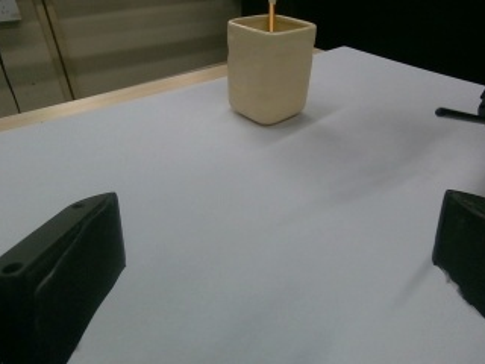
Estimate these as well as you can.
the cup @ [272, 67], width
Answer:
approximately 9.8 centimeters
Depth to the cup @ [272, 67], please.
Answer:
approximately 35.8 centimeters
